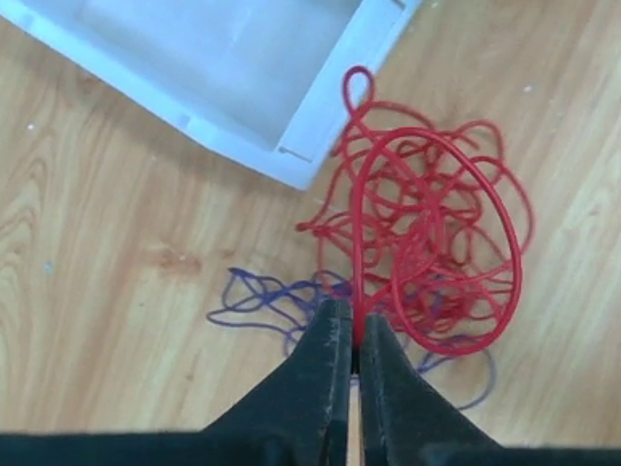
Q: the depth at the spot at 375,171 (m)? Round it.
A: around 0.38 m
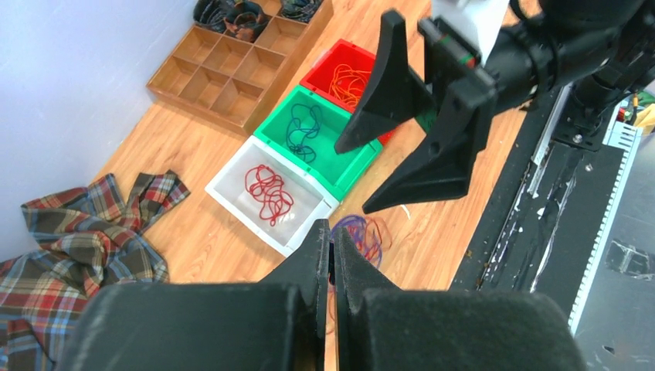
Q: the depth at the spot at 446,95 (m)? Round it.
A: around 0.19 m
